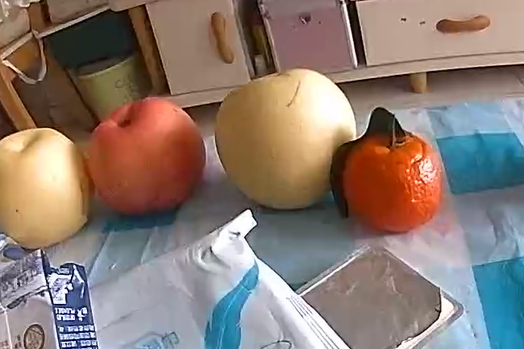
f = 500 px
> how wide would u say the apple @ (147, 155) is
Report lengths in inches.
The true width of the apple @ (147, 155) is 3 inches.
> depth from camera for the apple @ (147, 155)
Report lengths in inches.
Relative to the camera, the apple @ (147, 155) sits at a depth of 11 inches.
